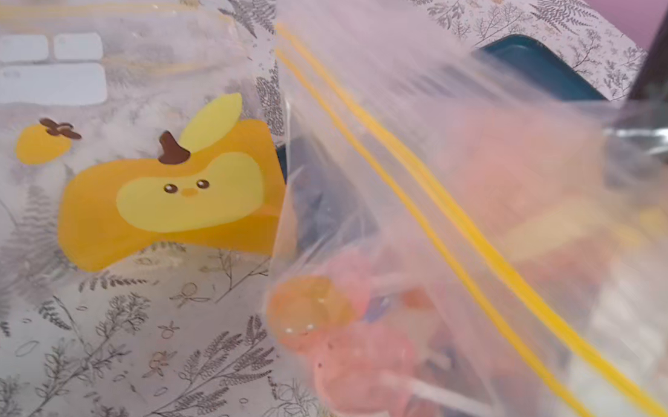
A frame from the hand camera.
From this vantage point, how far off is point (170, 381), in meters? Somewhere near 0.242 meters.
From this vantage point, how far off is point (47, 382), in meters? Somewhere near 0.238 meters.
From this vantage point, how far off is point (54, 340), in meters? Somewhere near 0.249 meters.
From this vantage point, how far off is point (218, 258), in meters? Somewhere near 0.283 meters.
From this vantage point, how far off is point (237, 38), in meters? Somewhere near 0.393 meters.
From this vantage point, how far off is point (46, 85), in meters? Somewhere near 0.334 meters.
